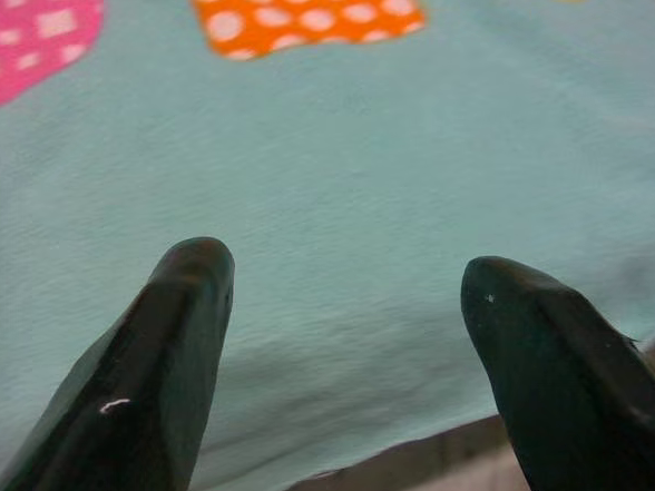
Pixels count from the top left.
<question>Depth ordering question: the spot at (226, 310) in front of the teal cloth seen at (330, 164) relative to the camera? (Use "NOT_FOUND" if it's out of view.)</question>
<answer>yes</answer>
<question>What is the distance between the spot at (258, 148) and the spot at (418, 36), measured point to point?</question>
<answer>Roughly 4.7 in in a straight line.</answer>
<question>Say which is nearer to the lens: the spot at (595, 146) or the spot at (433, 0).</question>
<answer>Closer: the spot at (595, 146)</answer>
